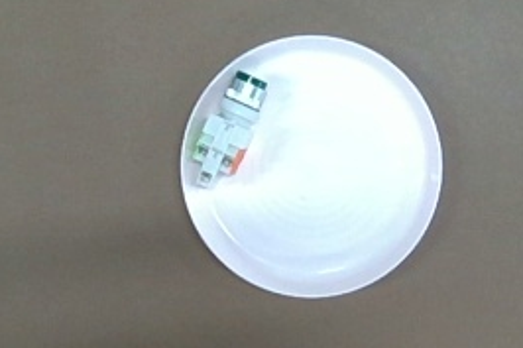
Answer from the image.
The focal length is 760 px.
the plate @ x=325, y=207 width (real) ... 183 mm
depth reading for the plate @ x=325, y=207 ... 554 mm
